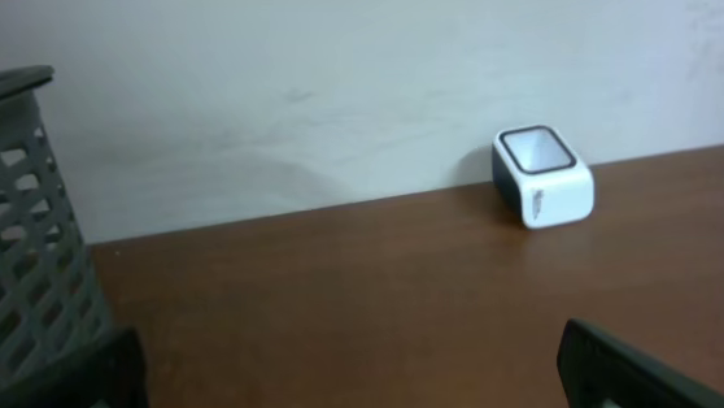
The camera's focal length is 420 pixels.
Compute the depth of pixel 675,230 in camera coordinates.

47.4 centimetres

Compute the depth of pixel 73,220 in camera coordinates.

35.2 centimetres

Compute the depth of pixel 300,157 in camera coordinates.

60.8 centimetres

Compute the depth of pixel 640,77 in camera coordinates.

57.6 centimetres

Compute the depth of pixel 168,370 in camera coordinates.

40.5 centimetres

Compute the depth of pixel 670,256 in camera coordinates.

44.1 centimetres

